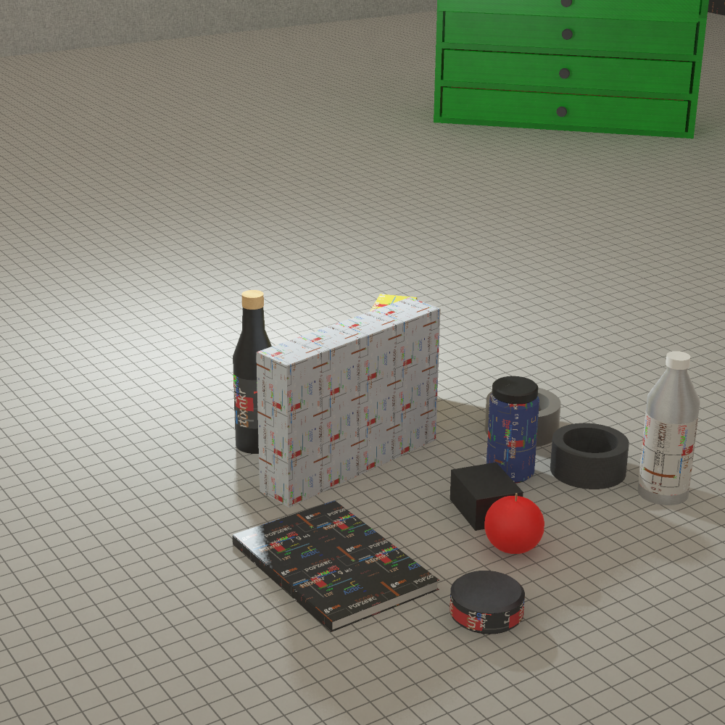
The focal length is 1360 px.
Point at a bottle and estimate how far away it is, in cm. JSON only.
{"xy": [669, 435], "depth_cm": 175.8}
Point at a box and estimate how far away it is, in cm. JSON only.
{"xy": [480, 491], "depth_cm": 173.5}
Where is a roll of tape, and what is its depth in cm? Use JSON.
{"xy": [589, 456], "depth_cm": 182.1}
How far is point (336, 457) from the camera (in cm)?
182.0
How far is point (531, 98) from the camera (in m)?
3.56
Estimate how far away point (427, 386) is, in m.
1.91
